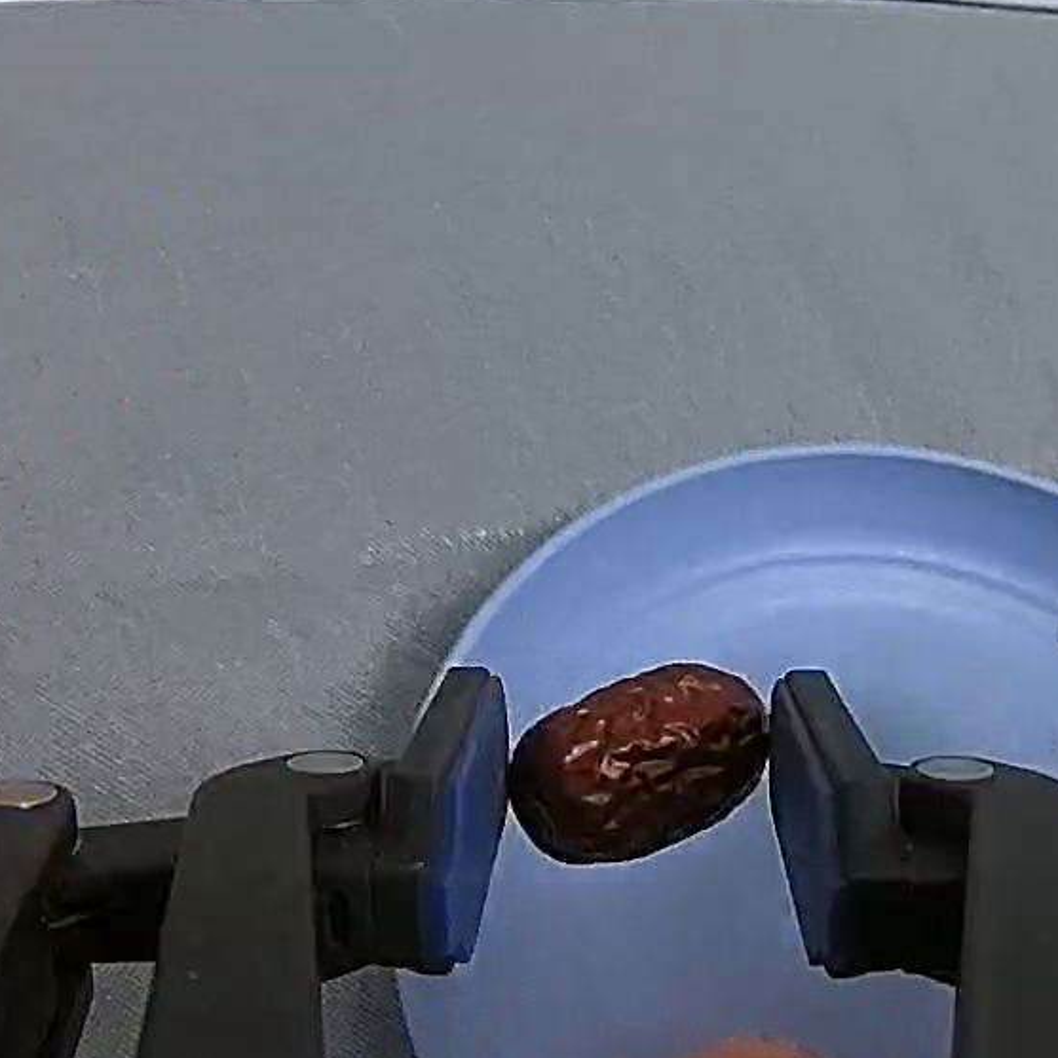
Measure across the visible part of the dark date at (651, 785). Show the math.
True size ≈ 1.9 cm
Endpoints: (602, 687), (679, 840)
Apparent size = √((679 - 602)² + (840 - 687)²) = 171 px
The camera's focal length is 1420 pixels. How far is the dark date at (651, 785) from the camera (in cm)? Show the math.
Depth = focal length · true size / apparent size = 1420 · 1.9 / 171 = 15.8 cm
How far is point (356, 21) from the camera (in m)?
0.398
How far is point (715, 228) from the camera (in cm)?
36.9
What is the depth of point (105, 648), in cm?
24.0
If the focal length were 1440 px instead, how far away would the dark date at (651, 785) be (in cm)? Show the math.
Depth = focal length · true size / apparent size = 1440 · 1.9 / 171 = 16.0 cm
